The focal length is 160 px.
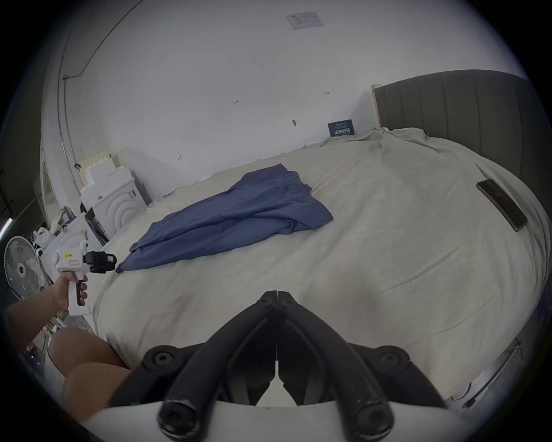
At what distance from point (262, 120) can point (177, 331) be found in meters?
1.170

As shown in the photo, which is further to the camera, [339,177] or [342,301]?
[339,177]

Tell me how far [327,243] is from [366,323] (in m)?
0.125

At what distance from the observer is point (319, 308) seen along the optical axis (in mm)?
154

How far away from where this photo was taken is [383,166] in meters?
0.352

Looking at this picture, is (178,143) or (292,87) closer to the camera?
(292,87)

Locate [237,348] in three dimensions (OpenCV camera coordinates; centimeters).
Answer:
(-1.6, 5.3, 5.4)

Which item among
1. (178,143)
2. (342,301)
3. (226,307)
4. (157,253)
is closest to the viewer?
(342,301)

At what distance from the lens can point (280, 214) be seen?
28.2 centimetres

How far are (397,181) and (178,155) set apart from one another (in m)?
1.469

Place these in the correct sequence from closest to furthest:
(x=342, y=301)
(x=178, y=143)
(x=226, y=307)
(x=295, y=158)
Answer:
(x=342, y=301) → (x=226, y=307) → (x=295, y=158) → (x=178, y=143)

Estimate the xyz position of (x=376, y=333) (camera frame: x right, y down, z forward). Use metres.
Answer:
(0.093, 0.104, 0.110)

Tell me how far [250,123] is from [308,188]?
2.988 feet

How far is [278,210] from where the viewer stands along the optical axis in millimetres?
290

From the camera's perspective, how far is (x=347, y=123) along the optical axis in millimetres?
919

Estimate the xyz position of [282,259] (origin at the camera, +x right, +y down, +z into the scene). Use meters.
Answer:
(0.009, 0.055, 0.232)

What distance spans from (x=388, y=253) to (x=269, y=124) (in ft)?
3.588

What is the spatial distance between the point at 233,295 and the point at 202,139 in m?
1.243

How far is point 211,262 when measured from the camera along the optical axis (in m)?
0.277

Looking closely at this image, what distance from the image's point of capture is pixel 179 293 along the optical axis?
229mm

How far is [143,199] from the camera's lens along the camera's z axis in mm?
1296

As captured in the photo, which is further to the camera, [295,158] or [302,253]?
[295,158]

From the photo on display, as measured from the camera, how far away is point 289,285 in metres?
0.191
